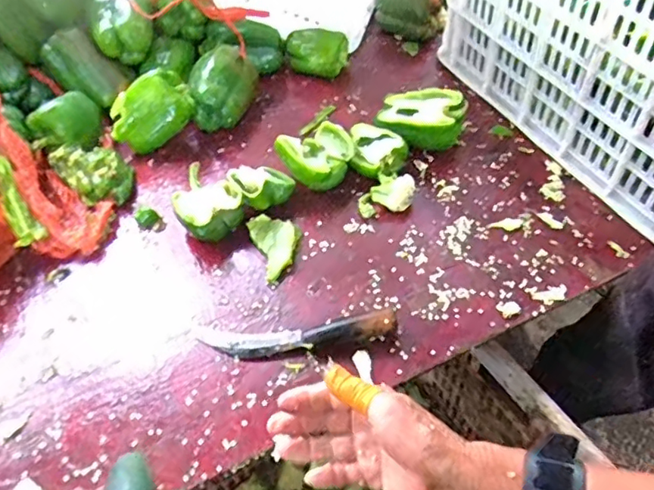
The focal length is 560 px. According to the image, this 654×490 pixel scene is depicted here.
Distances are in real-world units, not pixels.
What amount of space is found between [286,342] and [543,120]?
0.453m

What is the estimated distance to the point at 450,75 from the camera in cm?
85.5

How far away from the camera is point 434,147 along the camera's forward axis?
727 mm

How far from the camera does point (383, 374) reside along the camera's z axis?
0.536 m

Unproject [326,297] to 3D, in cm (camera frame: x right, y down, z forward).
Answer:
(0.0, 5.6, 59.7)

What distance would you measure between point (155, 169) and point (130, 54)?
0.162 meters

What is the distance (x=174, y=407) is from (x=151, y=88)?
39.8 centimetres

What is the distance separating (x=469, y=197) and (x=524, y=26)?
227mm

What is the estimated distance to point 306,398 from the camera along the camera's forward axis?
43.4 centimetres

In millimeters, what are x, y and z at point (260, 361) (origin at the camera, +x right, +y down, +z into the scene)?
(-63, 113, 547)

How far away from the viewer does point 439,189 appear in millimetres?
696

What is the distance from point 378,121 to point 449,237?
196 millimetres

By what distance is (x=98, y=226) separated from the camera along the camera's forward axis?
2.174 ft

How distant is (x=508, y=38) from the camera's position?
2.358ft

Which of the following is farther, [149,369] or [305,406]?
[149,369]

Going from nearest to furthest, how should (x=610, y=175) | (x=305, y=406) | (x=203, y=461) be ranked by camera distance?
(x=305, y=406), (x=203, y=461), (x=610, y=175)

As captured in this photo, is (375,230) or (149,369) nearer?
(149,369)

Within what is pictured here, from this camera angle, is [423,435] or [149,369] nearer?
[423,435]

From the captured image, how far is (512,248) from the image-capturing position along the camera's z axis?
2.053 ft

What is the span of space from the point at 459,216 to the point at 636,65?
0.246 meters

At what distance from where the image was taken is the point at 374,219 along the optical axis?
26.23 inches

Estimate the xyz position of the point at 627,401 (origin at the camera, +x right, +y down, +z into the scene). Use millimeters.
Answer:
(328, 171, 590)

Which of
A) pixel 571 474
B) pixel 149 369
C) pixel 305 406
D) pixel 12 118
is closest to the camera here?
pixel 571 474
